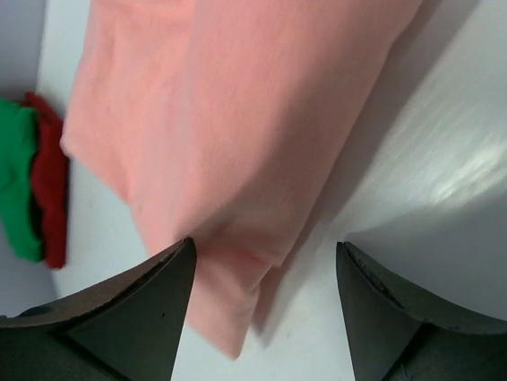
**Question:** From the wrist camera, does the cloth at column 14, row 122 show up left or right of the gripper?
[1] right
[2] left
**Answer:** 2

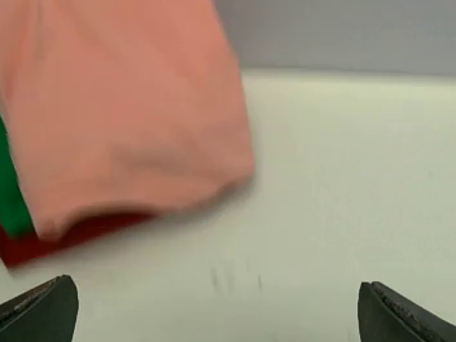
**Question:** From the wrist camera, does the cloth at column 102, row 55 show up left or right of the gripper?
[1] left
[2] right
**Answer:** 1

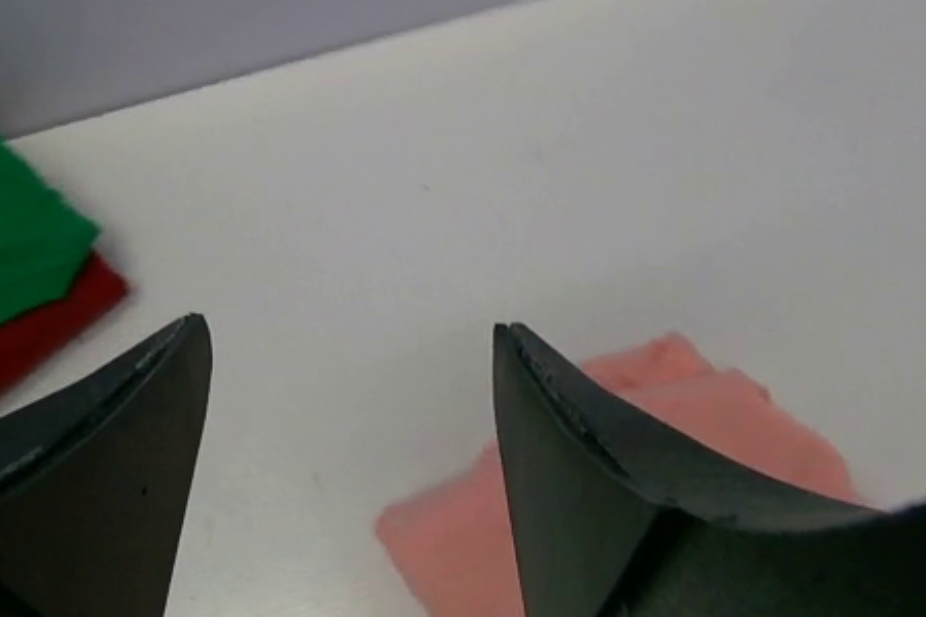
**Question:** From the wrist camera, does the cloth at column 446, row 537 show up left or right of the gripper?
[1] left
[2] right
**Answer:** 2

